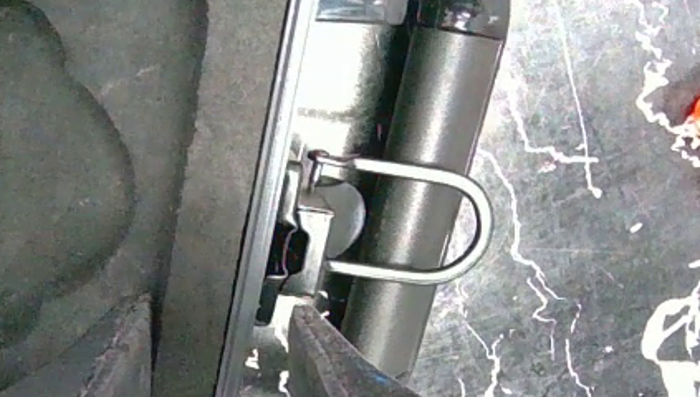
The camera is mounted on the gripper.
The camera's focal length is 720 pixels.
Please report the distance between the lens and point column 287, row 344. 15.1 cm
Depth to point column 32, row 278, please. 13.8 cm
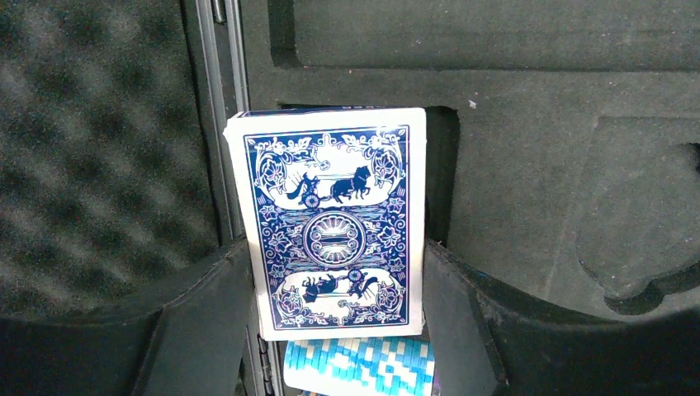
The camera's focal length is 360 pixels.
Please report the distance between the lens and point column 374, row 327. 13.7 cm
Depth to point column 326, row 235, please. 12.3 cm
